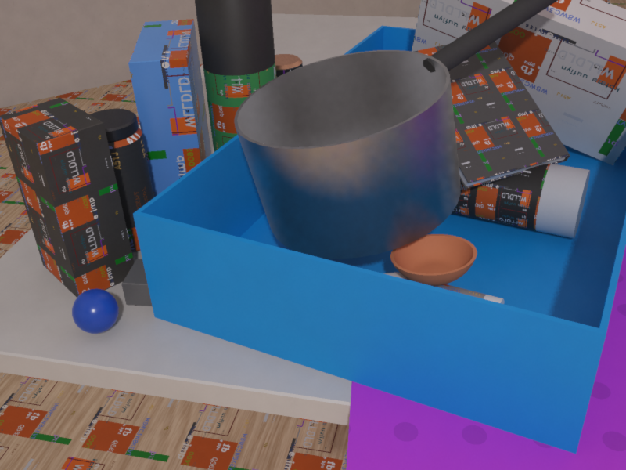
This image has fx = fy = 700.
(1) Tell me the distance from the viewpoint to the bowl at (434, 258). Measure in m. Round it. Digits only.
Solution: 0.66
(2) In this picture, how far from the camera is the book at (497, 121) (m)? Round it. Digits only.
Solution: 0.77
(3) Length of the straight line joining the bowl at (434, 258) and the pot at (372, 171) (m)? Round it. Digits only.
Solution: 0.14
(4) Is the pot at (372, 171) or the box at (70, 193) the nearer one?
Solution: pot
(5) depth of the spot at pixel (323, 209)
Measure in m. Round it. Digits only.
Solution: 0.60
